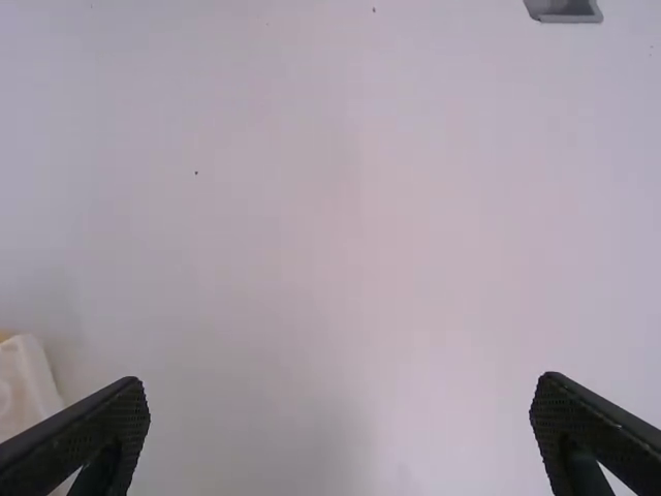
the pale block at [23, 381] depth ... 14.1 centimeters
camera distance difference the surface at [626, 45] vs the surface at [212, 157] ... 10.4 centimeters
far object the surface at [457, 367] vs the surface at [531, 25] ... the surface at [531, 25]
